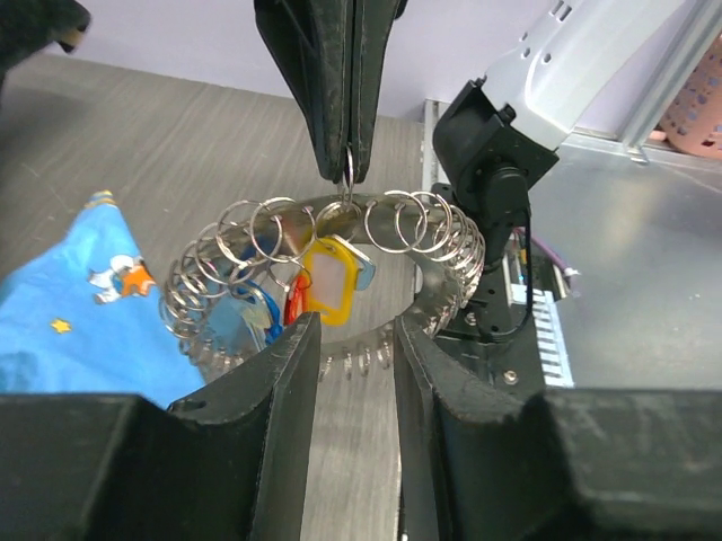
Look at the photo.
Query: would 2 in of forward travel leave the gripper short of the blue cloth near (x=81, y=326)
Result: Yes.
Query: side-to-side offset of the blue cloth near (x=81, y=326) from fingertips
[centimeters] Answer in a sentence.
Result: The side offset from the fingertips to the blue cloth near (x=81, y=326) works out to 18.9 cm left.
